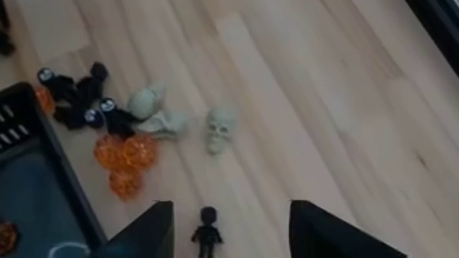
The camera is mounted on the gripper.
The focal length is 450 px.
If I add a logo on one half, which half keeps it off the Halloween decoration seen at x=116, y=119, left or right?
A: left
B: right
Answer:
B
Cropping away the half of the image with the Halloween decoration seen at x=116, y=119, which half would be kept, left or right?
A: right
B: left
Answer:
A
